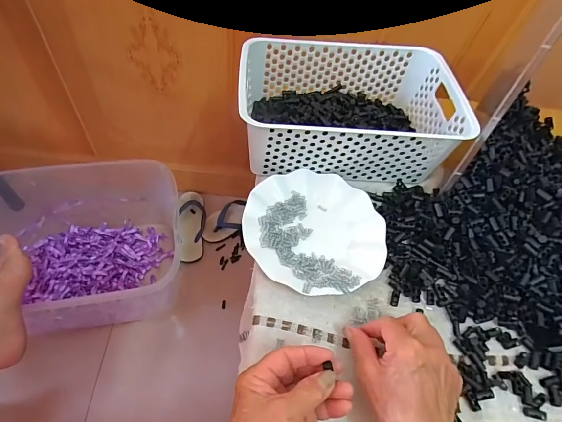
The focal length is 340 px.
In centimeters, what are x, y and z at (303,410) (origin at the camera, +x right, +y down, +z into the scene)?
(1.8, 16.3, 28.0)

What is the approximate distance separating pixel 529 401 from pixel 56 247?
984 mm

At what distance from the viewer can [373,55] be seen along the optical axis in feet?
1.828

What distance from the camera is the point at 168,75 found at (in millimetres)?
725

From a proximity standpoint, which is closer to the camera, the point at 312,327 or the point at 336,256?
the point at 312,327

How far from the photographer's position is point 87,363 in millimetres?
764

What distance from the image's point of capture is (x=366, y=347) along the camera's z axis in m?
0.353

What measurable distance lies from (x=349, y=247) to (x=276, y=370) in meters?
0.197

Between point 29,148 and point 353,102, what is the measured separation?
3.232ft

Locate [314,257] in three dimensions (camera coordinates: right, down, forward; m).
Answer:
(0.042, 0.059, 0.442)

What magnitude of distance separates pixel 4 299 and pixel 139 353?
356 mm

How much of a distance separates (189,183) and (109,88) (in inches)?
17.64

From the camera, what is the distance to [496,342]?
41.5 centimetres

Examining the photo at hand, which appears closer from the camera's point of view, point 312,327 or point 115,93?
point 312,327

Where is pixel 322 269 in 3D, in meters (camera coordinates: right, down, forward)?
(0.049, 0.073, 0.425)

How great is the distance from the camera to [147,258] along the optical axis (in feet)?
2.952

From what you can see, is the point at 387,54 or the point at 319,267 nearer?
the point at 319,267

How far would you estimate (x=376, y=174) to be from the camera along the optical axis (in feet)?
1.700

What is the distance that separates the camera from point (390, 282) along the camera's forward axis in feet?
1.452

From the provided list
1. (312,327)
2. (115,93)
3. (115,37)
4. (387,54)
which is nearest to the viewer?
(312,327)

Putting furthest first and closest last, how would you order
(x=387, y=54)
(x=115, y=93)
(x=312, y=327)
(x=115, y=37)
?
(x=115, y=93) > (x=115, y=37) > (x=387, y=54) > (x=312, y=327)

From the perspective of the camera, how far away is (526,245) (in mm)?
444

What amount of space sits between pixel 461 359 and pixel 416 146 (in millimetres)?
259
